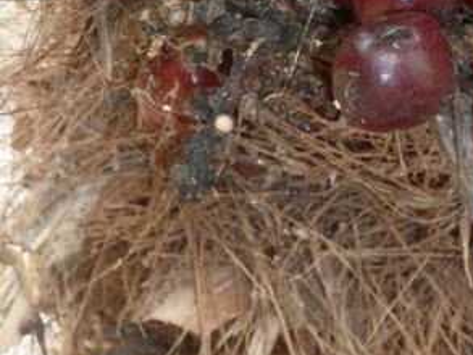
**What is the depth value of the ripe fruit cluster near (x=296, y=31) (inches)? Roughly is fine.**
13 inches.

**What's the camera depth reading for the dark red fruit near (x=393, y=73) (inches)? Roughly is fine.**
12 inches.

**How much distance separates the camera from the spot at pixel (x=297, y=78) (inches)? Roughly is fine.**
13 inches.

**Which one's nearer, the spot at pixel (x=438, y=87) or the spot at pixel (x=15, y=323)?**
The spot at pixel (x=438, y=87).

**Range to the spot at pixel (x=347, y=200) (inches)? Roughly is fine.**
15 inches.

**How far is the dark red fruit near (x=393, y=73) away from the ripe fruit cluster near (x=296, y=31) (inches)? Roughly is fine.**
1 inch.

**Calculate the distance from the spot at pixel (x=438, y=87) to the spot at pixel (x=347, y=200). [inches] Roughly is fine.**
3 inches.

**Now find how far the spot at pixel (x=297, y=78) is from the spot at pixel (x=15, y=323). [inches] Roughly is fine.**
4 inches.

